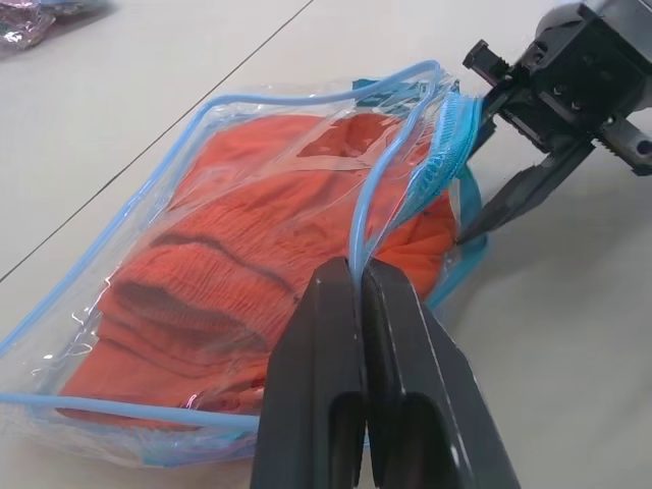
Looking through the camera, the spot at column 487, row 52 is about 19.3 cm away.
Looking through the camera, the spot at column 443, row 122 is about 12.0 cm away.
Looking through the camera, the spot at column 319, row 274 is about 8.2 cm away.
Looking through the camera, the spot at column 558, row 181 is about 18.1 cm away.
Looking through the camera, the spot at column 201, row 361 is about 13.8 cm away.
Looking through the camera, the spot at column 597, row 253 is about 20.3 cm away.
